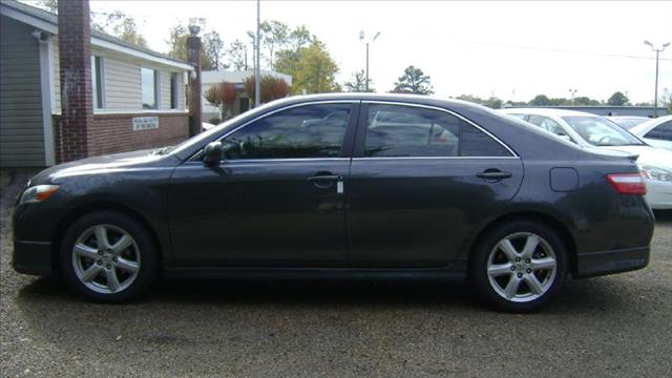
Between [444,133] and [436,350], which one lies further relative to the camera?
[444,133]

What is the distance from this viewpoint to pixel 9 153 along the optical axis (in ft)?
43.3

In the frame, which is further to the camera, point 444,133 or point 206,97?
point 206,97

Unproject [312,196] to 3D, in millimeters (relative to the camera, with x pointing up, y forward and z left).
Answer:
(-57, 4578, 170)

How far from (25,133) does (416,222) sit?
11141mm

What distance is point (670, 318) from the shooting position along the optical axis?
465 centimetres

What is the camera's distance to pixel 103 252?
4691 mm

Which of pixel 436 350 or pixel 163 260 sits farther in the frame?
pixel 163 260

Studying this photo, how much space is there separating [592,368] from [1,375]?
3386mm

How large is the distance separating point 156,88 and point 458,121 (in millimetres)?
17594

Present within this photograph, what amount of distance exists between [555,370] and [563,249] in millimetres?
1176

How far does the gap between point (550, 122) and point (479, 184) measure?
5.70 meters

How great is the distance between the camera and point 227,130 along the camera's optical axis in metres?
4.75

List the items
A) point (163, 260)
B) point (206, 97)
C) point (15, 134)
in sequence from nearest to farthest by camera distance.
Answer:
point (163, 260)
point (15, 134)
point (206, 97)

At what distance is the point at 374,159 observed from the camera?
15.3 ft

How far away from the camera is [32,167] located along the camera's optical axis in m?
13.1

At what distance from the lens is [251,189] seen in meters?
4.61

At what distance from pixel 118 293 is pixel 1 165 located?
33.6 ft

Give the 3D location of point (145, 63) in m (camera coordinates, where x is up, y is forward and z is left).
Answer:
(3.80, 19.31, 5.77)

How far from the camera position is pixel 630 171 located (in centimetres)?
475

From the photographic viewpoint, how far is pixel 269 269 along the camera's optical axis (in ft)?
15.4

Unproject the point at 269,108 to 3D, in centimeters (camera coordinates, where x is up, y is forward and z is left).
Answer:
(60, 480, 50)

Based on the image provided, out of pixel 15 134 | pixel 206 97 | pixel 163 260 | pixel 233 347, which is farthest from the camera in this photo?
pixel 206 97
